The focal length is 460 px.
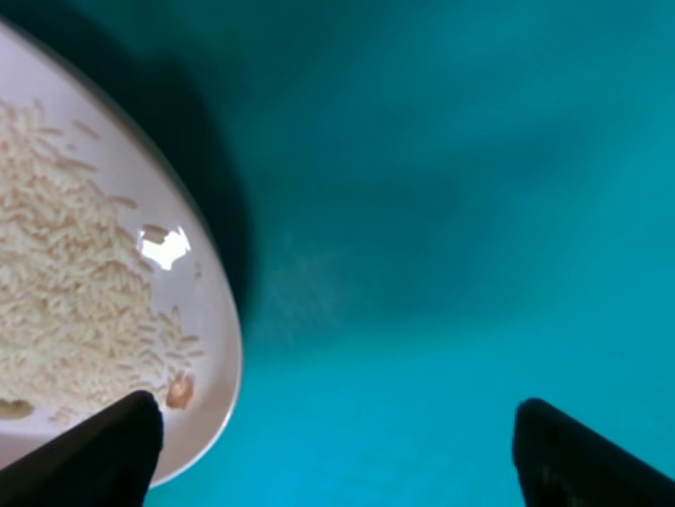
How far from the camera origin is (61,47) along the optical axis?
10.5 cm

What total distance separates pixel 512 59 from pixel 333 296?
0.265 ft

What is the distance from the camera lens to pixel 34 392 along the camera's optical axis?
0.527 feet

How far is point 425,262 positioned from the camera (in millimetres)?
135

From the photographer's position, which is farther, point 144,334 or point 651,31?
point 144,334

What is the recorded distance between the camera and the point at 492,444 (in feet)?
0.60

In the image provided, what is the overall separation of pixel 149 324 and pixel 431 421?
109 mm

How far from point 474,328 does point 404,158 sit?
0.06 metres

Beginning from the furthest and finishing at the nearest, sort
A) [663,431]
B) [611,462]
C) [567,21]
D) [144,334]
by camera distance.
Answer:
[663,431] → [144,334] → [567,21] → [611,462]

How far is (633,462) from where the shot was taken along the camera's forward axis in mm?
66

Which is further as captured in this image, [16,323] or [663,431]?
[663,431]

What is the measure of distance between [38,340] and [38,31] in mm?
91

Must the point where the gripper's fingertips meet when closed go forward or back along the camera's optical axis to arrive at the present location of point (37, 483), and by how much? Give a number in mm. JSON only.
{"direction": "back", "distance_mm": 37}

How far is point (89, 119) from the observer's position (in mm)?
107

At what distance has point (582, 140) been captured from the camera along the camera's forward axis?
0.11m

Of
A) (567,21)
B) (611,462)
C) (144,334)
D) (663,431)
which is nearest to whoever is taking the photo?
(611,462)

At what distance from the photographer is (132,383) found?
0.16 m

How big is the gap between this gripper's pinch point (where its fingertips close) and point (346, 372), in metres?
0.07

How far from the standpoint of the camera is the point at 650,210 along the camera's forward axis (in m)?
0.12

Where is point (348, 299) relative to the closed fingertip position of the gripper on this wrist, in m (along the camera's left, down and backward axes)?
(-0.004, -0.020, -0.048)

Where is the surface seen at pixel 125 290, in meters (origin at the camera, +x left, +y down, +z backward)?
(0.063, 0.011, -0.135)

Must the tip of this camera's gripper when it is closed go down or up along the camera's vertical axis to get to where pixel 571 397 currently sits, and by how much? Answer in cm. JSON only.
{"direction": "down", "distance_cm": 1.9}

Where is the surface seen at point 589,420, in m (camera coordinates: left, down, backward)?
(-0.096, 0.064, -0.173)

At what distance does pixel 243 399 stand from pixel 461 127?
12.2cm

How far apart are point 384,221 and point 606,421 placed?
0.12 meters

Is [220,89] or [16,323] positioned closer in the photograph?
[220,89]

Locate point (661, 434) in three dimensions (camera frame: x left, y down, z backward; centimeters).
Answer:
(-12.7, 7.1, -17.6)
